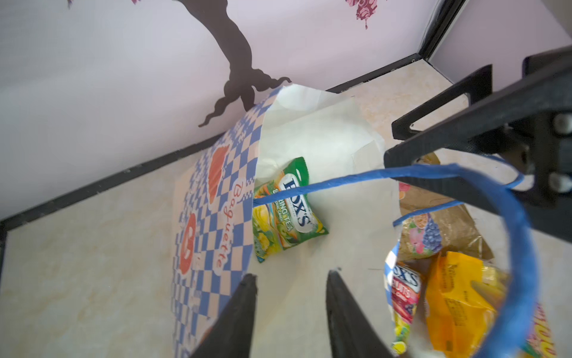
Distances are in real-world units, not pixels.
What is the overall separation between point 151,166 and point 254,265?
0.333m

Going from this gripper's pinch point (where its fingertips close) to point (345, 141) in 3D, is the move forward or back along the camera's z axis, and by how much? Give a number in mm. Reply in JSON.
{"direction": "forward", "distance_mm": 201}

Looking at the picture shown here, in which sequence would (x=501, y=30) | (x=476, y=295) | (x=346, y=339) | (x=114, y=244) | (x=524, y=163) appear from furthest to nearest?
(x=501, y=30)
(x=114, y=244)
(x=476, y=295)
(x=524, y=163)
(x=346, y=339)

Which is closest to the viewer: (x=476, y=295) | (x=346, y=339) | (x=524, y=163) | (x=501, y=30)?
(x=346, y=339)

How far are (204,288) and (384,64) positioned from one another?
73.5 centimetres

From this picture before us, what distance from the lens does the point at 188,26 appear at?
13.09 inches

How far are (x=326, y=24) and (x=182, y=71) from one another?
0.326m

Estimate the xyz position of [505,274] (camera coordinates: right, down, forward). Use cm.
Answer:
(33.3, 15.1, 30.8)

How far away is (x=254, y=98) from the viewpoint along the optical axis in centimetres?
50.1

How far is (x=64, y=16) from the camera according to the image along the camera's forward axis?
0.849 ft

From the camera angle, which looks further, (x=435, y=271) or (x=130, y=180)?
(x=130, y=180)

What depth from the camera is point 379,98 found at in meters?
0.551

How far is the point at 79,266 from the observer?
36.7cm

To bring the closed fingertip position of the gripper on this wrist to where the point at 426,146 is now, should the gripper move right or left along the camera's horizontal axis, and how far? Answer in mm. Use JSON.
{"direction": "right", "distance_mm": 71}

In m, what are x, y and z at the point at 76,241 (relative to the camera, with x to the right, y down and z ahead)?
(-0.412, 0.128, 0.386)

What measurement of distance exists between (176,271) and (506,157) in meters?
0.304

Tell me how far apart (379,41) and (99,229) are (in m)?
0.794

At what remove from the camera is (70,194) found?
0.442 metres

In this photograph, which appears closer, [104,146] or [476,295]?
[476,295]

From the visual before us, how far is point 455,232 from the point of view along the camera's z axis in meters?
0.335

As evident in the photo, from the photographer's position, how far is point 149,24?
307 mm

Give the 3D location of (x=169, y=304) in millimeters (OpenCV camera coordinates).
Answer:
(-205, 215, 342)

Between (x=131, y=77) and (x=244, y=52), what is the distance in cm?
20.7

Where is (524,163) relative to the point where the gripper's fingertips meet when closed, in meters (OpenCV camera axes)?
(0.154, -0.055, 0.036)

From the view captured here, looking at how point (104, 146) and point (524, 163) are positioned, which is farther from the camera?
point (104, 146)

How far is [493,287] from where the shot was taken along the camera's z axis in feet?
0.957

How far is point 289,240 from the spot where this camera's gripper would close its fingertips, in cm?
26.2
